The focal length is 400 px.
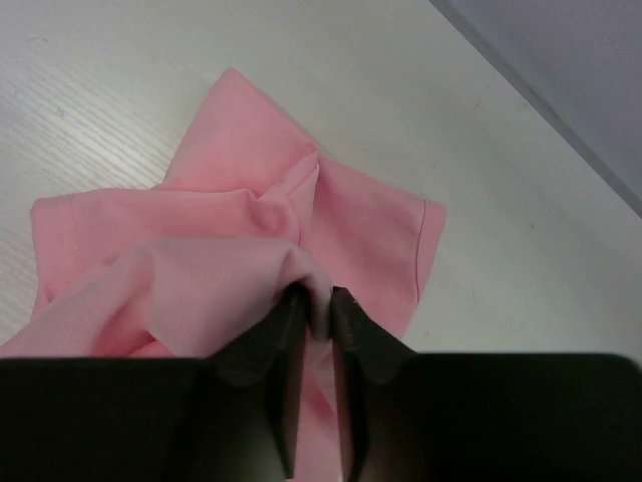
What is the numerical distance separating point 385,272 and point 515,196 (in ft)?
0.470

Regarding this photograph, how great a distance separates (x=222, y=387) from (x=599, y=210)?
39.1 centimetres

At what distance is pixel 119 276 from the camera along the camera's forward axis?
0.486ft

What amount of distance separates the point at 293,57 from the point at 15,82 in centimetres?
14.9

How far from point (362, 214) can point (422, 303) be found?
7.7cm

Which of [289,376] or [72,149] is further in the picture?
[72,149]

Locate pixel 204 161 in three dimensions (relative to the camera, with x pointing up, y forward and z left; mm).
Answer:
(42, 211, 60)

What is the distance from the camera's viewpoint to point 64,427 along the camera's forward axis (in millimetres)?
30

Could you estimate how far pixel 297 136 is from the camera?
0.229 metres

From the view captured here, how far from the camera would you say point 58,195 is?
19.0 cm

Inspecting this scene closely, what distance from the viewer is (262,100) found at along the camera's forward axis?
23.0cm

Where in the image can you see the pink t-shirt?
(231, 251)

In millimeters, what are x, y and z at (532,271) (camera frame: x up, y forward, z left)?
(-25, 299, -163)

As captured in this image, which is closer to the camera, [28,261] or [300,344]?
[300,344]

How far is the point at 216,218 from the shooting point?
205 millimetres

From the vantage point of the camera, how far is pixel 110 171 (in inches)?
7.92

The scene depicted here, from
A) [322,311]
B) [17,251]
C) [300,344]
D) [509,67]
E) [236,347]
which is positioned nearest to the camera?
[236,347]

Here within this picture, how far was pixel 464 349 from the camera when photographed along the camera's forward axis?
0.267 metres
